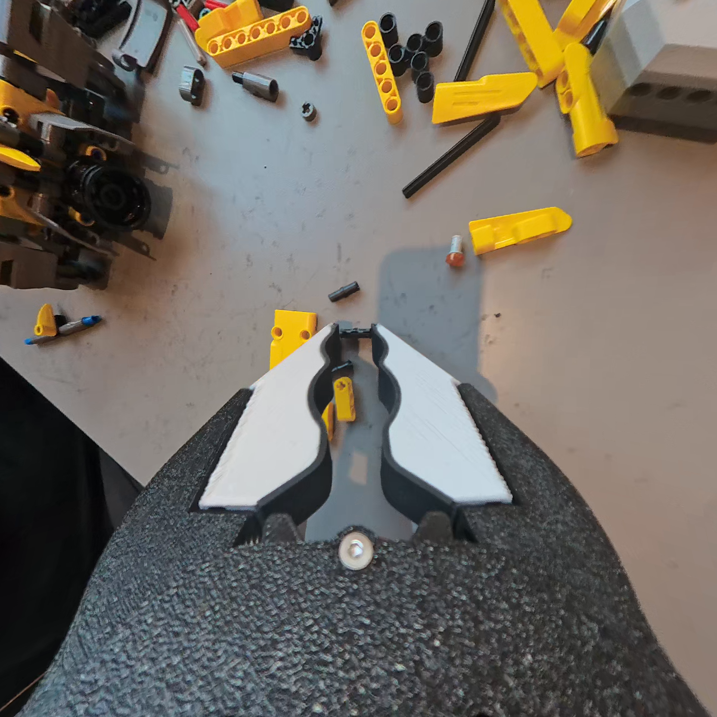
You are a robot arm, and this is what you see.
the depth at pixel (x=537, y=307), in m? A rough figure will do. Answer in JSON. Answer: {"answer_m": 0.13}
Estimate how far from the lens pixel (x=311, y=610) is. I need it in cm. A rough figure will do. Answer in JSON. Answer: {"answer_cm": 4}
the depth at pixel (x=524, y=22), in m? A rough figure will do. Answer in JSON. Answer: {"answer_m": 0.12}
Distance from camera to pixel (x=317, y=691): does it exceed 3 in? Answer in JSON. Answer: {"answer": false}
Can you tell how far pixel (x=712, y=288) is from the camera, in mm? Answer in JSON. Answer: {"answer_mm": 115}
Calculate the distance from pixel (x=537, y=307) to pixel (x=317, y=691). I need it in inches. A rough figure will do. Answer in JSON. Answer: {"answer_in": 6}
